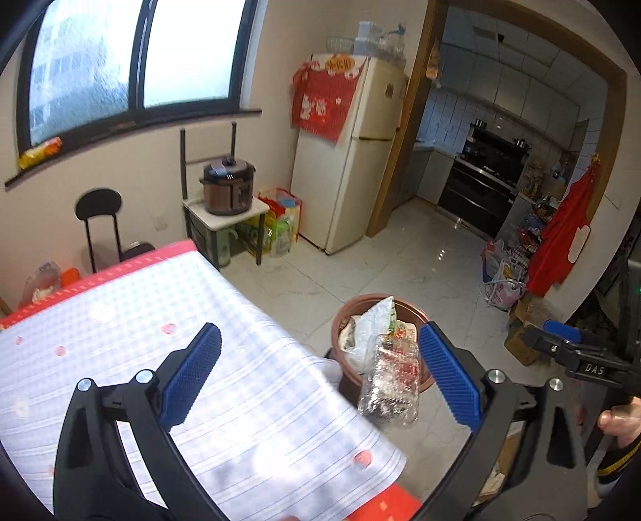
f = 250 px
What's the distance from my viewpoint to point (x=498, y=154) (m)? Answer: approximately 2.4 metres
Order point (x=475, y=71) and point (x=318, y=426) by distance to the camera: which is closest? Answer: point (x=318, y=426)
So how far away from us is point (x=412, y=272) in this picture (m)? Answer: approximately 1.9 metres
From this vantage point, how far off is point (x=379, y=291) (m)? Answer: approximately 1.6 metres
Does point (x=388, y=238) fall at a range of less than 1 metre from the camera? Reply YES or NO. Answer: NO
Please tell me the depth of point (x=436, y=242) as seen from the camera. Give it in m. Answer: approximately 2.4 metres
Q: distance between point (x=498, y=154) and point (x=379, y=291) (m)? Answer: approximately 2.6 metres
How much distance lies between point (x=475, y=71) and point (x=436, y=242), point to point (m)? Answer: approximately 2.4 metres
